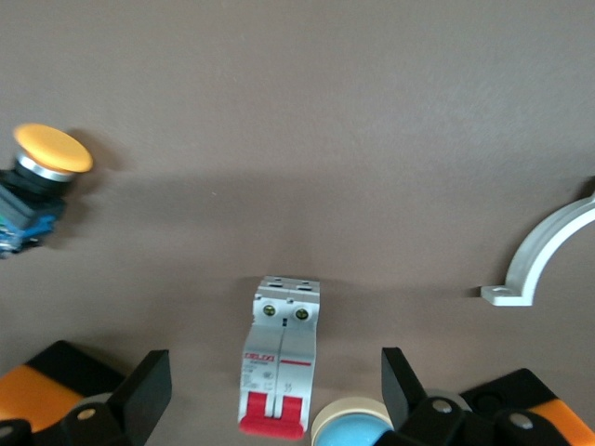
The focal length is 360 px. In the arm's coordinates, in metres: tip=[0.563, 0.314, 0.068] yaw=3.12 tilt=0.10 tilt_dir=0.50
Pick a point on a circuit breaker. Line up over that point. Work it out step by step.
Circuit breaker: pixel (280, 367)
Going straight down, the gripper lands at: (281, 334)
Offset right in the picture ≈ 0.001 m
Offset up in the picture ≈ -0.012 m
Picture right, in the arm's axes = (cos(yaw), sin(yaw)) = (cos(3.12), sin(3.12)) = (-1.000, 0.022)
Picture up, in the arm's axes = (-sin(yaw), cos(yaw)) = (-0.022, -1.000)
Move = offset right · picture right + offset up · picture up = 0.001 · (-1.000, 0.022) + (-0.012) · (-0.022, -1.000) = (-0.001, 0.012) m
New position = tip + move = (0.563, 0.314) + (-0.001, 0.012) = (0.562, 0.326) m
Length of the move = √((-0.001)² + 0.012²) = 0.012 m
Already lined up (within 0.02 m)? 0.012 < 0.02, so yes
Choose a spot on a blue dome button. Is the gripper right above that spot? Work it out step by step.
Blue dome button: pixel (357, 427)
Going straight down, the gripper lands at: (281, 334)
Offset right in the picture ≈ 0.043 m
Offset up in the picture ≈ -0.077 m
Picture right, in the arm's axes = (cos(yaw), sin(yaw)) = (cos(3.12), sin(3.12)) = (-1.000, 0.022)
Picture up, in the arm's axes = (-sin(yaw), cos(yaw)) = (-0.022, -1.000)
Move = offset right · picture right + offset up · picture up = 0.043 · (-1.000, 0.022) + (-0.077) · (-0.022, -1.000) = (-0.041, 0.078) m
New position = tip + move = (0.563, 0.314) + (-0.041, 0.078) = (0.522, 0.392) m
Length of the move = √((-0.041)² + 0.078²) = 0.088 m
Lined up (within 0.02 m)? 0.088 ≥ 0.02, so no
